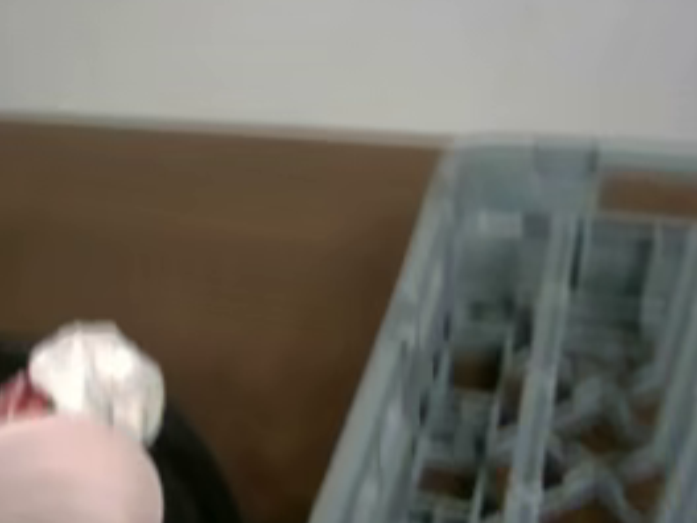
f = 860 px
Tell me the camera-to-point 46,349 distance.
16.9 inches.
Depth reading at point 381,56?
25.7 inches.
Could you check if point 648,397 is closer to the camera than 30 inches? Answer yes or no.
Yes.
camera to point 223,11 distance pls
25.9 inches.
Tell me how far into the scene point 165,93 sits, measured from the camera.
27.9 inches.
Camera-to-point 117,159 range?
26.6 inches.
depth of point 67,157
26.9 inches.
